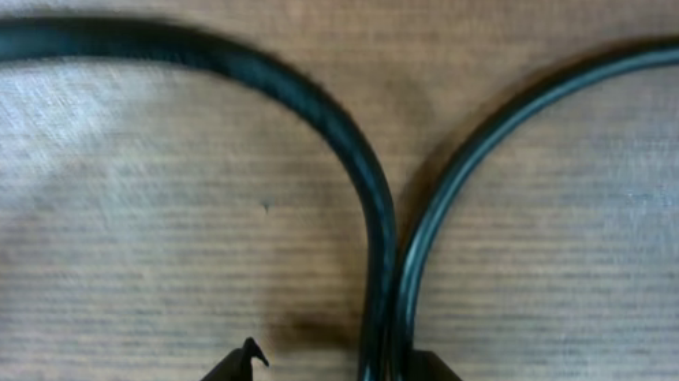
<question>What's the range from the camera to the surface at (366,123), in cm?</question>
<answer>9.6</answer>
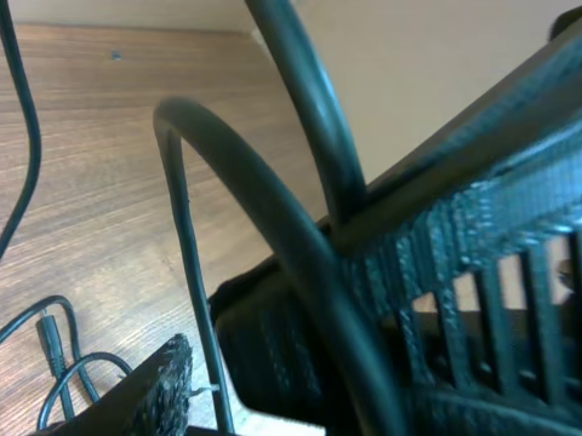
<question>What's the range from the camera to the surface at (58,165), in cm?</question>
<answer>36.5</answer>
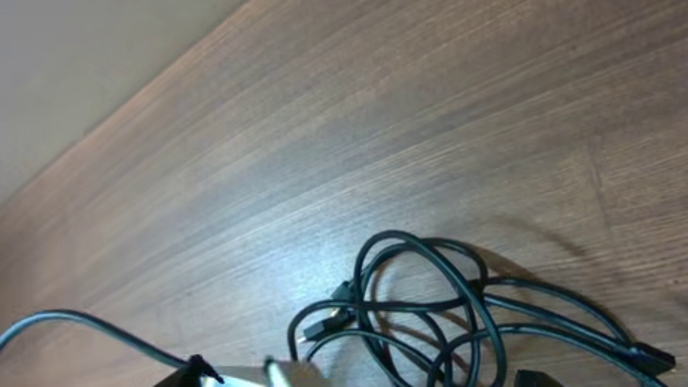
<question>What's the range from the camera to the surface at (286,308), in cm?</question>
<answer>44.1</answer>
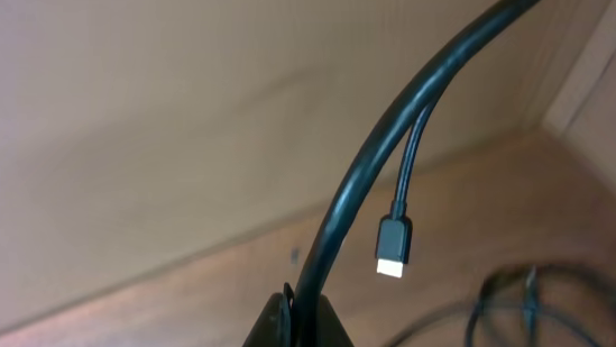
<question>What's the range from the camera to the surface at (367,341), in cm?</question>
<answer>37.0</answer>
